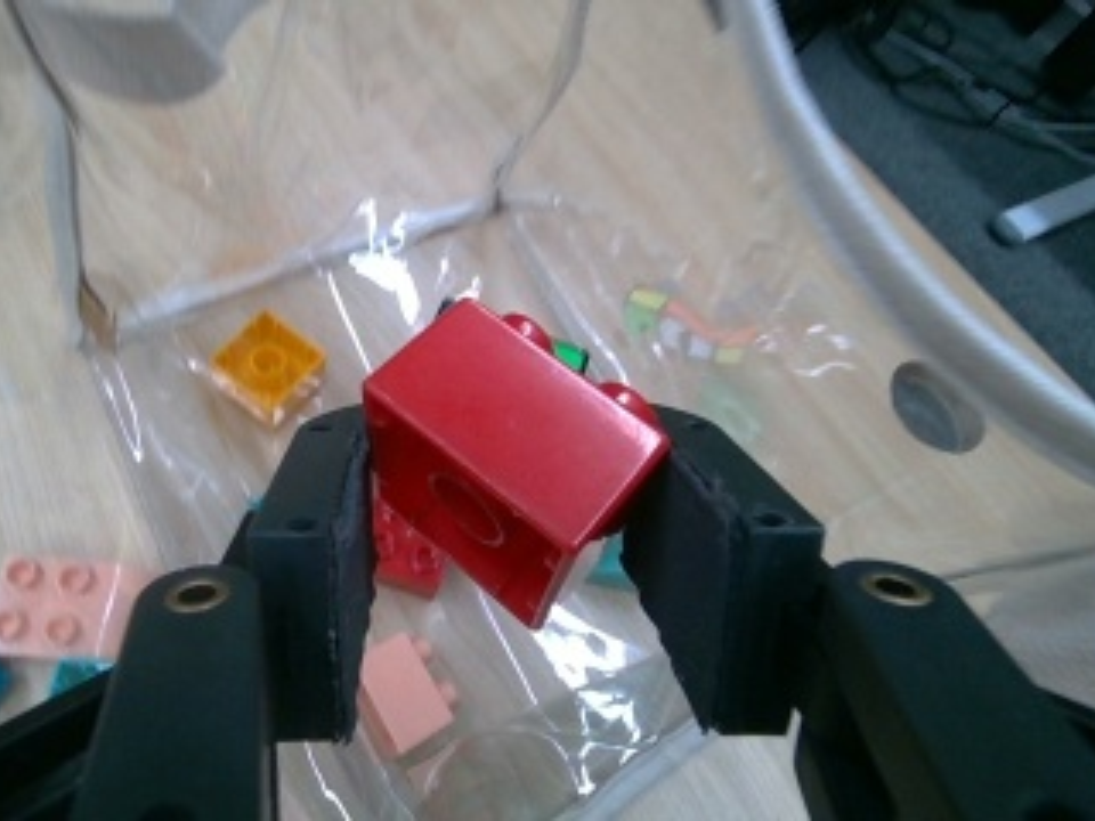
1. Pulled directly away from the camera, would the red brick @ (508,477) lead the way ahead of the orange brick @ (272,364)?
no
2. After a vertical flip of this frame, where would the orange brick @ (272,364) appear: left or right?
left
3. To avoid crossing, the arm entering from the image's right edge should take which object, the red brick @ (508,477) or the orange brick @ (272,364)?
the red brick
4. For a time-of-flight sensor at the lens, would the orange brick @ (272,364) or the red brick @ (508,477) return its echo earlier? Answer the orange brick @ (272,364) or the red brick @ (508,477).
the red brick
